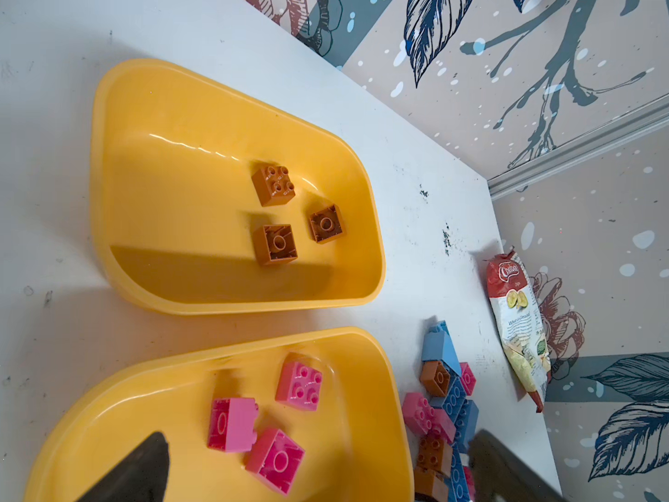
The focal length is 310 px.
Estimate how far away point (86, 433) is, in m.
0.18
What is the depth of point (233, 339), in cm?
26.0
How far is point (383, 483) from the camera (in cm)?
27.1
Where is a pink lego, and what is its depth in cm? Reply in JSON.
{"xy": [235, 412], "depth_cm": 21.1}
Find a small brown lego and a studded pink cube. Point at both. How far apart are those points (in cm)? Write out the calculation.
Small brown lego: at (272, 238), depth ≈ 28.4 cm
Studded pink cube: at (299, 385), depth ≈ 26.1 cm
Offset across the image ≈ 12.1 cm
Depth offset = 28.4 - 26.1 = 2.3 cm
Straight-line distance = √(offset across the image² + depth offset²) = √(12.1² + 2.3²) = 12.3 cm
